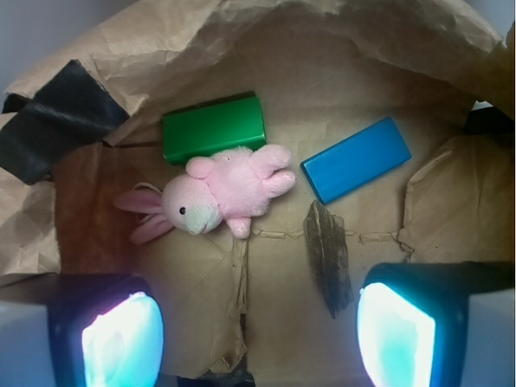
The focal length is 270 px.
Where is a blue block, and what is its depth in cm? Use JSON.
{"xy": [355, 159], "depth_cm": 16.0}
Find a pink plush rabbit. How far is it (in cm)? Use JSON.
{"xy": [214, 194], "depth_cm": 14.8}
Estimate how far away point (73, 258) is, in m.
0.160
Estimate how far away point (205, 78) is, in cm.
14.5
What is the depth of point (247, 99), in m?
0.156
